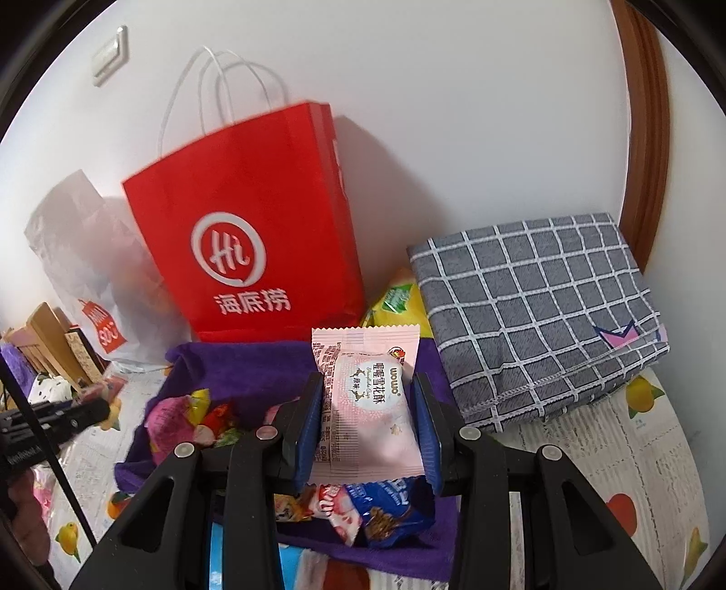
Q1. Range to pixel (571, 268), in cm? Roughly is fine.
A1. About 29 cm.

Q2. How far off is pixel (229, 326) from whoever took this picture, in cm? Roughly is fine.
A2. It's about 31 cm away.

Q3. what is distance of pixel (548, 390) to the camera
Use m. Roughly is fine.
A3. I'd estimate 0.21 m.

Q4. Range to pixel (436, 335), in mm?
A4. I'd say 268 mm.

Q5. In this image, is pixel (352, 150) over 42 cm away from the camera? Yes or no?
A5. no

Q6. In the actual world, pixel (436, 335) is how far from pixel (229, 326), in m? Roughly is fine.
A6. Roughly 0.24 m in a straight line.

